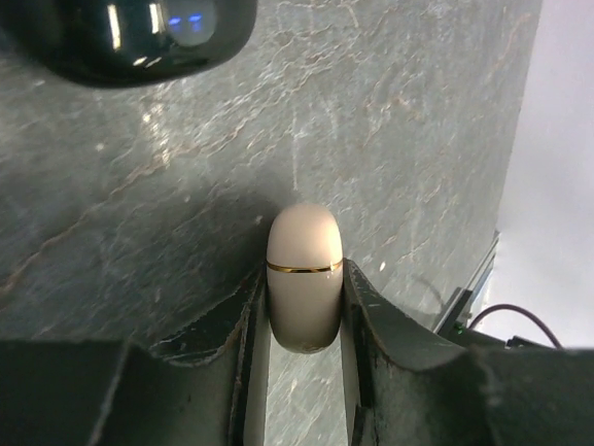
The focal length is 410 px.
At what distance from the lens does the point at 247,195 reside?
13.7 centimetres

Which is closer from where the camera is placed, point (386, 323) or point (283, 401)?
point (386, 323)

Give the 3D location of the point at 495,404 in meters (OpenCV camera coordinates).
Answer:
(0.015, 0.014, 0.031)

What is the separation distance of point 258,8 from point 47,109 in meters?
0.069

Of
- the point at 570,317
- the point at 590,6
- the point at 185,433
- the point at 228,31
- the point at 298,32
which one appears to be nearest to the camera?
the point at 185,433

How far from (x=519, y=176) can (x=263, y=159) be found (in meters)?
0.629

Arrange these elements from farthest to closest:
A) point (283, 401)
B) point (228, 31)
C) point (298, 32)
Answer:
point (283, 401)
point (298, 32)
point (228, 31)

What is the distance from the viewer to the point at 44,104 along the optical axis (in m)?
0.081

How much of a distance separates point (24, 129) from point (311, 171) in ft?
0.339

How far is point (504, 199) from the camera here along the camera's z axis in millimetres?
668

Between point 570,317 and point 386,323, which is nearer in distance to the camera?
point 386,323

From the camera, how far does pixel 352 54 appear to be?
170mm

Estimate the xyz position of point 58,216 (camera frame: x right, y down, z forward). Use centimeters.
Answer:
(-5.2, -0.1, 8.8)

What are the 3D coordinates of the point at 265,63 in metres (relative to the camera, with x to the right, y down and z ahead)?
(-0.010, -0.051, 0.128)

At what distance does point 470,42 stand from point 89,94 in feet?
0.984

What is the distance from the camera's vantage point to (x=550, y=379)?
0.103 feet

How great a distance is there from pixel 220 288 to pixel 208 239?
0.020 meters

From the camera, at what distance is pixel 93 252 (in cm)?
9.7

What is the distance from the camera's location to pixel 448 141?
31.4 cm

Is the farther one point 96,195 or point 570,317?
point 570,317

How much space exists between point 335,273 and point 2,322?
0.076 meters

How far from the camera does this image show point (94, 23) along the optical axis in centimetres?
6.6

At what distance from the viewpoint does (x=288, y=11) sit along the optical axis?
0.131m
